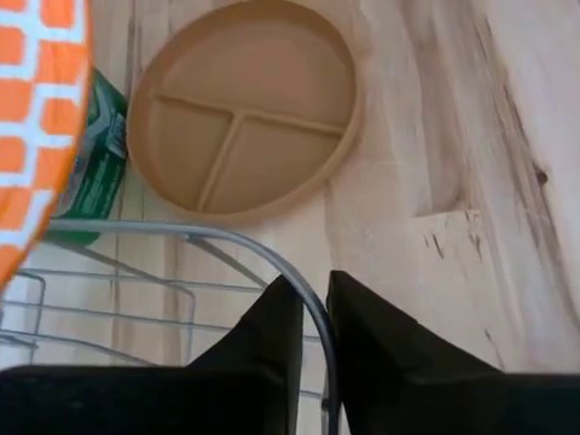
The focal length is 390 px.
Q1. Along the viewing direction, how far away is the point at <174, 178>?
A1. roughly 0.289 m

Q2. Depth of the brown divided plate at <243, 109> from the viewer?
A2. roughly 0.292 m

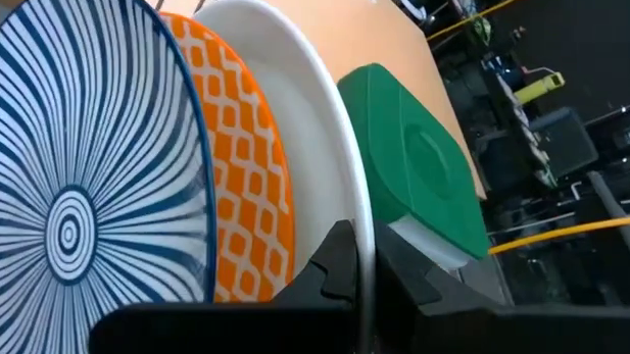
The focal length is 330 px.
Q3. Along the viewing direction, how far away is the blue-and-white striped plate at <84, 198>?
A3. roughly 0.142 m

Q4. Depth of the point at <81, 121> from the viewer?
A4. roughly 0.142 m

